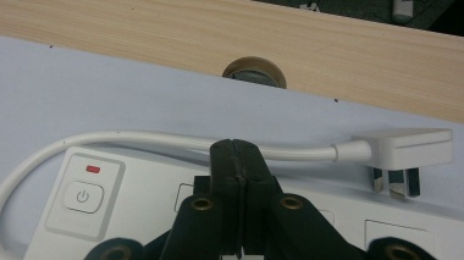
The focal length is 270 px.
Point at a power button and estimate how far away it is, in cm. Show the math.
Position in the image: (83, 193)
Edges: (65, 193), (101, 201)
Apparent size = sqrt((101 - 65)^2 + (201 - 193)^2) = 37 px
Actual size ≈ 1.8 cm
Depth = focal length * actual size / apparent size = 270 * 1.8 / 37 = 13.1 cm
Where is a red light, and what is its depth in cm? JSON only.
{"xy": [93, 169], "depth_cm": 12.9}
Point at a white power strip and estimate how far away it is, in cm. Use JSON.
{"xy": [117, 193], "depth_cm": 12.7}
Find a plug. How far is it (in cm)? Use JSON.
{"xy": [407, 149], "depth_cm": 12.3}
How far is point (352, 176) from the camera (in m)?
0.154
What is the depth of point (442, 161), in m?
0.124
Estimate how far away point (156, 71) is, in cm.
18.0
